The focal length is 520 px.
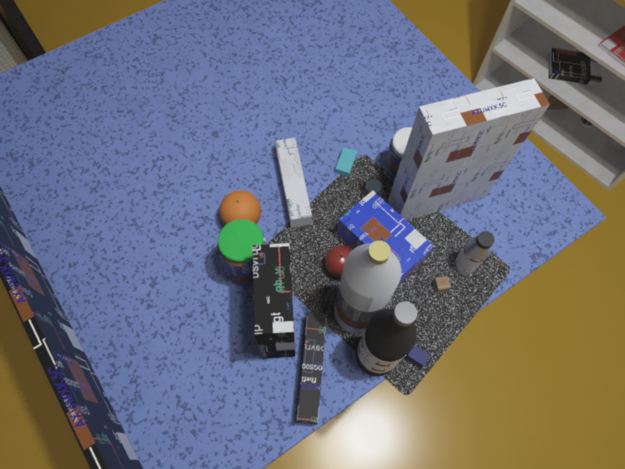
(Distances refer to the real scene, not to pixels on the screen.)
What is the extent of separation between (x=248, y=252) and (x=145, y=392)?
0.317 m

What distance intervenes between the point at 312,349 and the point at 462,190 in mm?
429

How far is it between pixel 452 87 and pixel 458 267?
0.463 meters

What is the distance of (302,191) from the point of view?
1.057 m

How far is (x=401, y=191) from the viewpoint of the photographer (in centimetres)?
99.6

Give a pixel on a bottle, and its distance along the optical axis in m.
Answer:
(366, 285), 0.756 m

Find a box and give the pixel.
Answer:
(386, 228)

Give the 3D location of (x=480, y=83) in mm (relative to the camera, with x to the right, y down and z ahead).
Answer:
(693, -623, 2133)

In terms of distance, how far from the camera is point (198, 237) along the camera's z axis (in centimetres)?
105.5

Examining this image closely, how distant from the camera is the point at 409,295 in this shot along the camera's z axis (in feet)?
3.327

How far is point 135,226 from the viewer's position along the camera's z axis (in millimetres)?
1062

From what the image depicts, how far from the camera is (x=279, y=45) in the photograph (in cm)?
126.5

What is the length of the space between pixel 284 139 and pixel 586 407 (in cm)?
130.0

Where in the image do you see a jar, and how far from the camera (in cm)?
(239, 249), 89.7 cm

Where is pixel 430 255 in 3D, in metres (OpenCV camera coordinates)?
(0.238, 0.044, 1.049)

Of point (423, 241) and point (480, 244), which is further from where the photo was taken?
point (423, 241)

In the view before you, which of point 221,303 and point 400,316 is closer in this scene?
point 400,316

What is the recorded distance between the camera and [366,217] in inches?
39.59

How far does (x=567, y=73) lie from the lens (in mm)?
1852

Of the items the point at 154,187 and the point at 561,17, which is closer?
the point at 154,187
